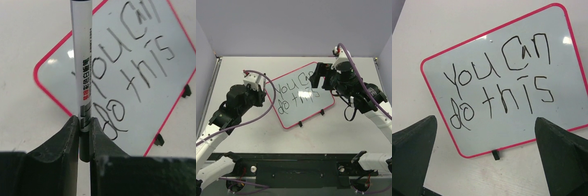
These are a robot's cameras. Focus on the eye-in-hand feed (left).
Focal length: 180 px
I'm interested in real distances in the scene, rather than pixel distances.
Kindly provide the distance between the spot at pixel x=68, y=166 and the spot at pixel x=189, y=188.

4.7 centimeters.

the depth at the spot at pixel x=153, y=79?

38.0 centimeters.

Which sits closer to the camera, the white marker at pixel x=82, y=61 or the spot at pixel x=53, y=95, in this frame?

The white marker at pixel x=82, y=61.

Looking at this photo, is the spot at pixel x=68, y=166 or the spot at pixel x=26, y=68 farther from where the picture was taken?

The spot at pixel x=26, y=68.

